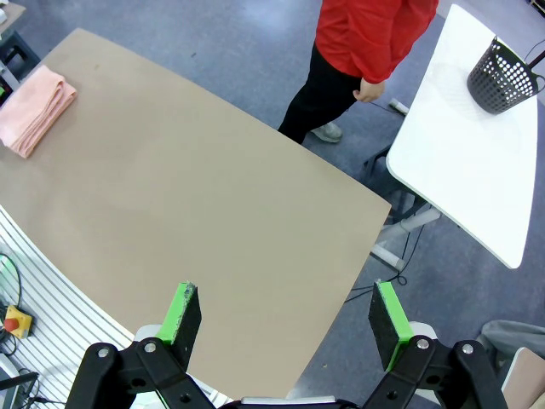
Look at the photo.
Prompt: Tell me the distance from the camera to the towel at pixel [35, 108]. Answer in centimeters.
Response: 67

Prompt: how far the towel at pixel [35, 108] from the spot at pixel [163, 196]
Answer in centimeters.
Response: 51

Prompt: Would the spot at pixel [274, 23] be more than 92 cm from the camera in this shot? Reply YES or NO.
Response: YES.

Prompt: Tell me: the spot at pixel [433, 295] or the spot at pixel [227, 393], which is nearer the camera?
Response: spot at pixel [227, 393]

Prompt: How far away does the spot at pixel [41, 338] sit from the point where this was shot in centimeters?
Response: 67

